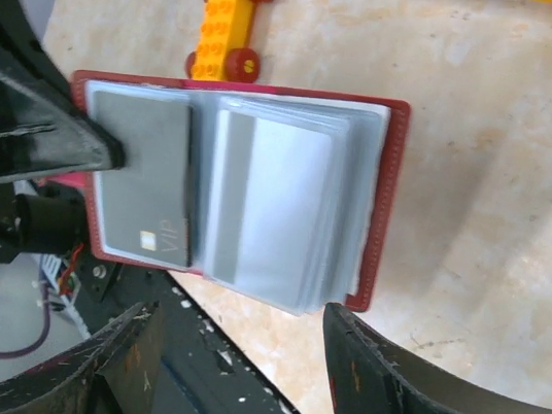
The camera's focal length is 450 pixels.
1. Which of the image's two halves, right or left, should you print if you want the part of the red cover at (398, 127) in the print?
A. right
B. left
A.
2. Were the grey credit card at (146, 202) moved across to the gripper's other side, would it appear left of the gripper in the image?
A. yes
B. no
B.
